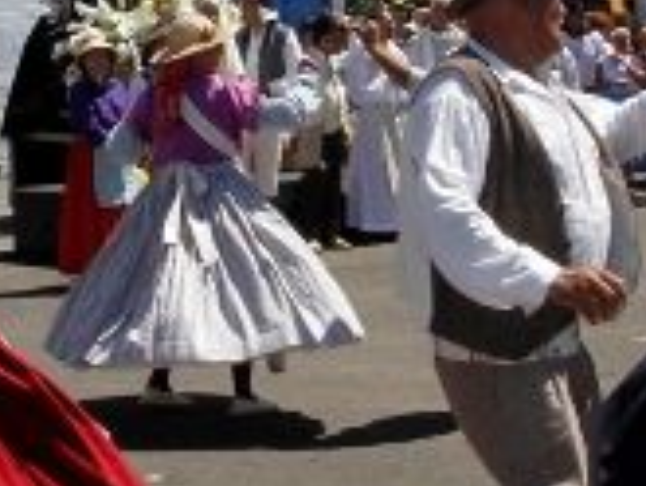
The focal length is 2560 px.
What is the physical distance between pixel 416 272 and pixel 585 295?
22.4 inches

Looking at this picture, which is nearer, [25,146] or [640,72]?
[25,146]

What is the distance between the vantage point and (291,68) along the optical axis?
57.0 feet

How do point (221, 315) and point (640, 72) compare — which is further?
point (640, 72)

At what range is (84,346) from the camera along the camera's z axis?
34.2ft

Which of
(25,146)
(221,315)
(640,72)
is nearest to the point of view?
(221,315)

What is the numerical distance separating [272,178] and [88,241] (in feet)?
3.64

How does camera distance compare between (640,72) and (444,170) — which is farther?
(640,72)

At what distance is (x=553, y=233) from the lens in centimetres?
569

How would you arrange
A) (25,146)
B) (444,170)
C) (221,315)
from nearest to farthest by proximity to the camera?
(444,170) < (221,315) < (25,146)

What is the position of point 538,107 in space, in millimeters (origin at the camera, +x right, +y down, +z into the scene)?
(482, -302, 5729)

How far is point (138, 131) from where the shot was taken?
11.1 metres

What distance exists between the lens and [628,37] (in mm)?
24518

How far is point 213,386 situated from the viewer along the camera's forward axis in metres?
11.8

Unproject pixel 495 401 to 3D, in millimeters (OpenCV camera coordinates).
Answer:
(379, 349, 5618)

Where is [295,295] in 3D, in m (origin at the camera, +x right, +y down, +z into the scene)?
(-0.11, 0.22, 10.47)

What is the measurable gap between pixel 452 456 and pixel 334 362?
9.16ft

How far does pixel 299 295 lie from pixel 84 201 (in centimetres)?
228

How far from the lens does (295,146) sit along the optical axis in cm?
1840

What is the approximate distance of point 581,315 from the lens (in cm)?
544

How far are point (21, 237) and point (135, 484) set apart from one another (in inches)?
425

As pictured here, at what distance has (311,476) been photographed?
31.1 feet

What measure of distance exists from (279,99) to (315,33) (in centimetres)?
694
